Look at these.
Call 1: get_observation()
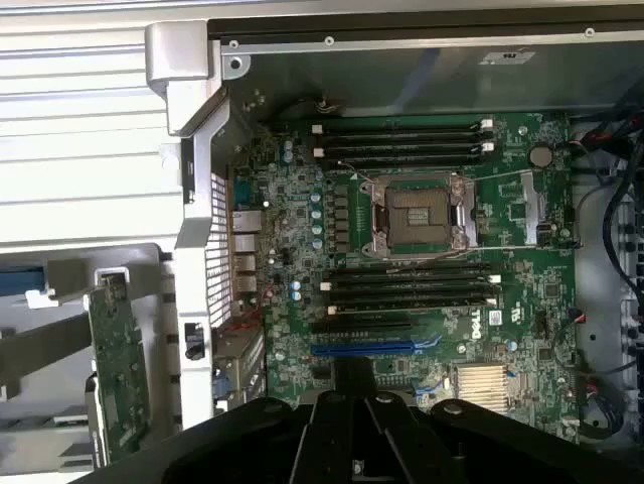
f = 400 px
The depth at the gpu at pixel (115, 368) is 31.5 cm.
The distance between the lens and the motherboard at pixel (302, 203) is 35.5 cm.
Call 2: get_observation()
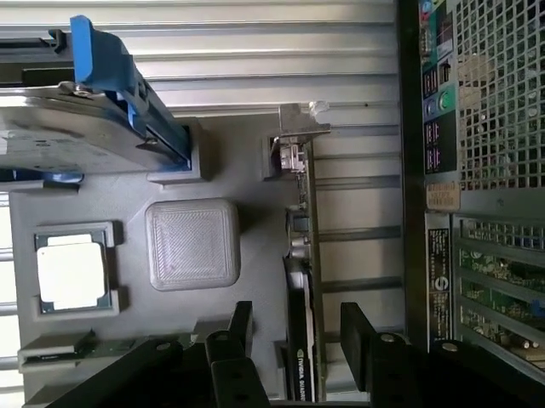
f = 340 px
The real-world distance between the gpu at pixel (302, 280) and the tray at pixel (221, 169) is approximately 10.6 cm.
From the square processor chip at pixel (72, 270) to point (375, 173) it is 22.5 cm.
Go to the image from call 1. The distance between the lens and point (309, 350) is 35.8 cm.
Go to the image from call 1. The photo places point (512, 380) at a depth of 35.6 cm.
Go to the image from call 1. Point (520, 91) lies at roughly 30.6 cm from the camera.
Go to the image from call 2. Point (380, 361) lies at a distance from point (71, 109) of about 11.6 cm.
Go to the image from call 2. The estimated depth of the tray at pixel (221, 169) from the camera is 24.0 cm.
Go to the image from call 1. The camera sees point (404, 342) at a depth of 35.2 cm.
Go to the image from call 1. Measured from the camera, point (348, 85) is 29.1 cm away.
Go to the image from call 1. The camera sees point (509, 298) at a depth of 35.6 cm.
